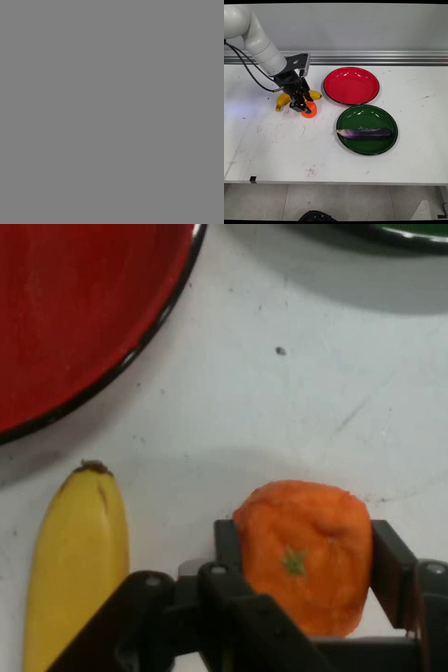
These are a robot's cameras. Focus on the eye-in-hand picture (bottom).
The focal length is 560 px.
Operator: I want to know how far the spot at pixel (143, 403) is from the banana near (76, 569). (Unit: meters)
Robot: About 0.078 m
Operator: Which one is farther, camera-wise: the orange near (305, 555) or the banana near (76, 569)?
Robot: The banana
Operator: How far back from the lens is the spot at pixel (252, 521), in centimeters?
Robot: About 16.8 cm
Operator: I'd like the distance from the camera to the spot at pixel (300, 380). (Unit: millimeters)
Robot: About 248 mm
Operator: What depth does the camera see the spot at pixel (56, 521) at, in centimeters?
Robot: About 21.5 cm
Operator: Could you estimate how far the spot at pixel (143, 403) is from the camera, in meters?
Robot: About 0.248 m
